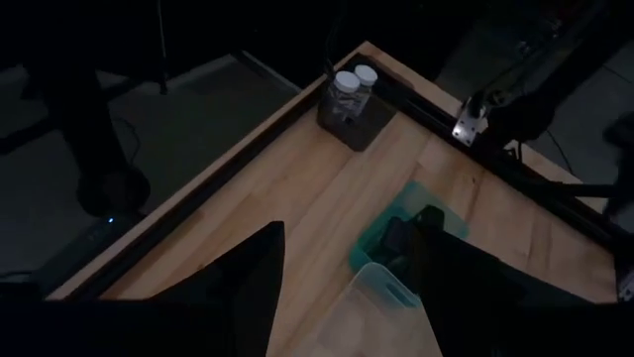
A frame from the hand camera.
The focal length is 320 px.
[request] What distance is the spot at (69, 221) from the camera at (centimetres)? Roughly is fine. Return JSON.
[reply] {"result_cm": 128}
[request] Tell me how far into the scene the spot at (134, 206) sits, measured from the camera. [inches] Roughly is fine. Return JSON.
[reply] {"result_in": 52}
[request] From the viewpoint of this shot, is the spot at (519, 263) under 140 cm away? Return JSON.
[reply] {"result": true}
